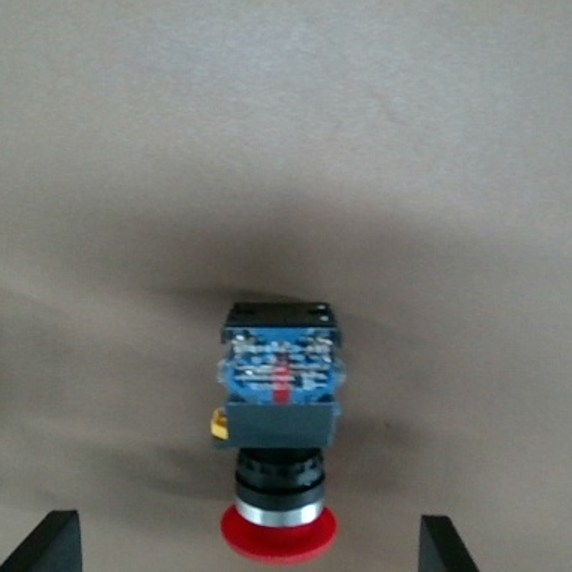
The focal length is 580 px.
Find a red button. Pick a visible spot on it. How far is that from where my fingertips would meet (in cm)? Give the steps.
Where the fingertips would meet: at (255, 529), depth ~ 16.4 cm
Red button: at (277, 533), depth ~ 18.4 cm
Ahead = object depth - fingertip depth = 18.4 - 16.4 = 2.0 cm
Right of the fingertips ~ 0.6 cm
Down from the fingertips ~ 0.9 cm
Distance = sqrt(ahead**2 + right**2 + down**2) = sqrt(2.0**2 + 0.6**2 + 0.9**2) = 2.3 cm
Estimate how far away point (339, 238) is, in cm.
18.6
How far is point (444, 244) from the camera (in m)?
0.186
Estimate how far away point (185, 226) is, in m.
0.186
